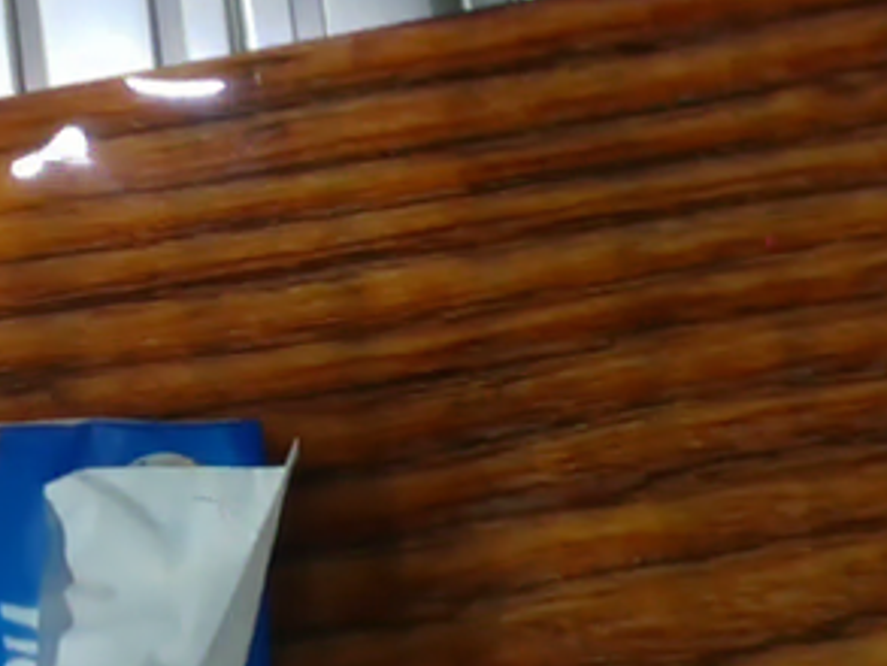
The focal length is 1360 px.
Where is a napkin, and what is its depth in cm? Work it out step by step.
Location: (152, 594)
Edge pixels: (44, 604), (255, 614)
Span in pixels = √((255 − 44)² + (614 − 604)²) = 211 px
Real span ≈ 4.9 cm
Depth = focal length × real span / span in pixels = 1360 × 4.9 / 211 = 31.6 cm
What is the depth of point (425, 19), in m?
0.383
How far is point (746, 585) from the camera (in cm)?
36.2
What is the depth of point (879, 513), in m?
0.365
